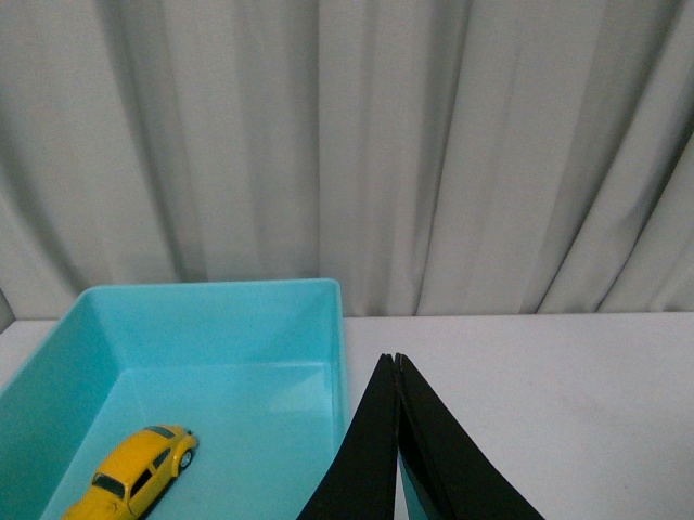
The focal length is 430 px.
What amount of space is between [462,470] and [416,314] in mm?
476

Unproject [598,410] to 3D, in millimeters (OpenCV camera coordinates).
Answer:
(246, 141, 420)

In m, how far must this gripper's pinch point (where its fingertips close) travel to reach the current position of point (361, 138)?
0.322

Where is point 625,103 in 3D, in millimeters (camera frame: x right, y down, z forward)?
(264, -155, 406)

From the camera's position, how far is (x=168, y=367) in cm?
45.3

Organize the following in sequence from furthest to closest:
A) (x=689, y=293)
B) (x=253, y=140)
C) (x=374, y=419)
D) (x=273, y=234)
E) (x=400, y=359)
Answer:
(x=689, y=293), (x=273, y=234), (x=253, y=140), (x=400, y=359), (x=374, y=419)

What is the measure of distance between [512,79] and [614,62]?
0.106 metres

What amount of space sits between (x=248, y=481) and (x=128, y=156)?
30.3 centimetres

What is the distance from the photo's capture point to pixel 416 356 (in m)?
0.478

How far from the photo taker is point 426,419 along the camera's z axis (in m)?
0.075

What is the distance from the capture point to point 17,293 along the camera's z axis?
0.495 m

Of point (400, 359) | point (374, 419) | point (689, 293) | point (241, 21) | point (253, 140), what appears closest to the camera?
point (374, 419)

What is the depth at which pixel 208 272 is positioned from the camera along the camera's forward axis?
47.8 cm

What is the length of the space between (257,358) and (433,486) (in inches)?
16.01

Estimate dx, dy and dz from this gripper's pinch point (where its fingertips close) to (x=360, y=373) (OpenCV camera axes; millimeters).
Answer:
(6, 91, 352)

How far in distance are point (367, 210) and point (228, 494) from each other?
0.280 m

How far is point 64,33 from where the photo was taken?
1.113 feet

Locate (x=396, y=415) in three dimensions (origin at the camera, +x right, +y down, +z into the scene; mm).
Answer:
(9, 27, 77)

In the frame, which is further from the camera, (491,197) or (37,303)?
(37,303)

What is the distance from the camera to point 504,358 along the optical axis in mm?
479

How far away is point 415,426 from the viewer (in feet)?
0.244

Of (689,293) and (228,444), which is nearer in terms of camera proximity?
(228,444)

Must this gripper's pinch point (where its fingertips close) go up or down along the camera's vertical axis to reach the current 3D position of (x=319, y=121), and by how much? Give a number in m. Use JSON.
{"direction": "up", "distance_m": 0.149}

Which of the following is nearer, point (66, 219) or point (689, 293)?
point (66, 219)

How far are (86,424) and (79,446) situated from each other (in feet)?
0.064

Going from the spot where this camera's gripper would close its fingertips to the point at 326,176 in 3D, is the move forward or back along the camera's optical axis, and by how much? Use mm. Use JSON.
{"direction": "forward", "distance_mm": 309}

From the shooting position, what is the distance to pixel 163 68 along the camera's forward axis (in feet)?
1.231
